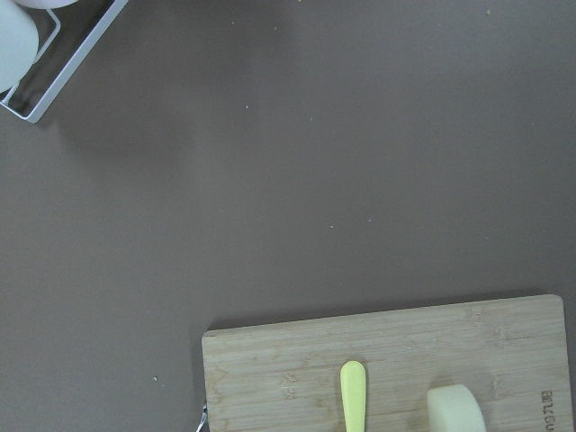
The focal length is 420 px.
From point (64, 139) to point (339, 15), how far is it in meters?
0.274

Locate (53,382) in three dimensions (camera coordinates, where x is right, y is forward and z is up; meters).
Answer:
(-0.207, 0.367, -0.144)

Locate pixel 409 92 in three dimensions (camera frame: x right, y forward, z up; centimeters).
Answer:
(11.3, 39.1, 11.8)

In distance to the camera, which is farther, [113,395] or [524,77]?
[524,77]

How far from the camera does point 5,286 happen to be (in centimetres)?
36.6

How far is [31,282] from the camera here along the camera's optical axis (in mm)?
367

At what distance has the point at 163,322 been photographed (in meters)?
0.374

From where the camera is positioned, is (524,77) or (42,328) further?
(524,77)

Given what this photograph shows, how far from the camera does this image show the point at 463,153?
0.394 meters

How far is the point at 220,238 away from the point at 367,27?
238 mm

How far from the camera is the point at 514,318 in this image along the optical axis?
0.379 meters

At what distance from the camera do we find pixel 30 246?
367mm

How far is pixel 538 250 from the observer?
39.7cm

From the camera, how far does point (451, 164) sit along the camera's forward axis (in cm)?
39.3

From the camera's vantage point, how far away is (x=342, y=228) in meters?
0.385

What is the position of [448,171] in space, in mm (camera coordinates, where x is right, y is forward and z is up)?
(150, 393, 44)

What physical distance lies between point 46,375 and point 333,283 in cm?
26.6

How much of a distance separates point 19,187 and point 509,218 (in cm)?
44.8

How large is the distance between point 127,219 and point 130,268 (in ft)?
0.145
